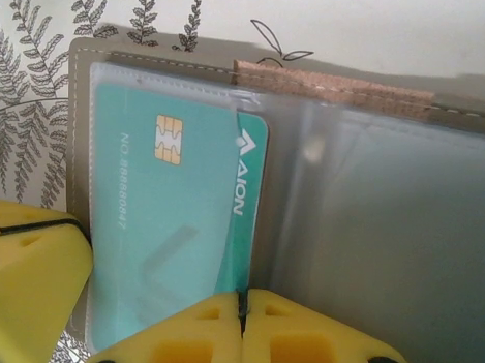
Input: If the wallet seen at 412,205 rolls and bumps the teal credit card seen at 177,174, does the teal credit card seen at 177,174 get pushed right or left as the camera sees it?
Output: left
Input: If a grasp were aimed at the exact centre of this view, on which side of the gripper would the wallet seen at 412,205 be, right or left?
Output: right
